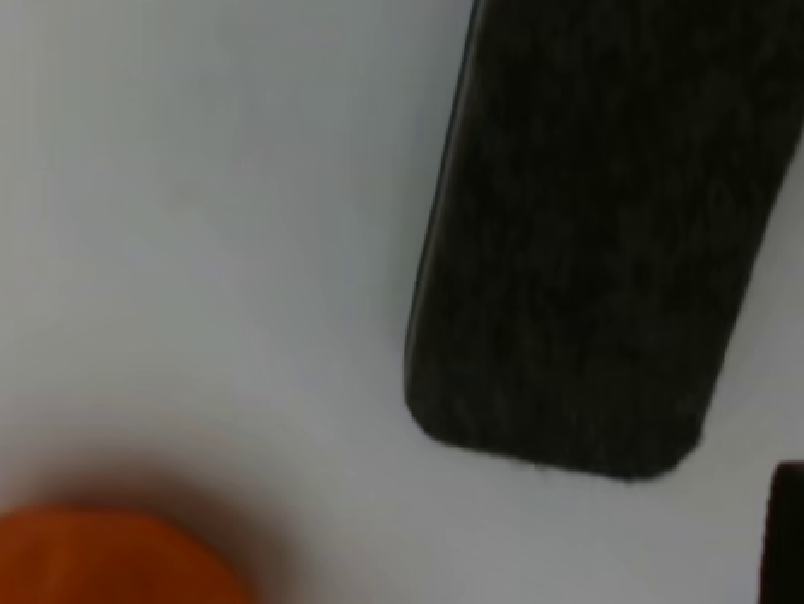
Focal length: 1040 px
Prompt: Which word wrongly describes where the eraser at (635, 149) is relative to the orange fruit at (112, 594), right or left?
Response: left

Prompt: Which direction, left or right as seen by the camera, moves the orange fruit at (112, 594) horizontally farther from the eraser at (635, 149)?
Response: left

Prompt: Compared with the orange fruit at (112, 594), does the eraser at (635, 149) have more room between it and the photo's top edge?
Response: no

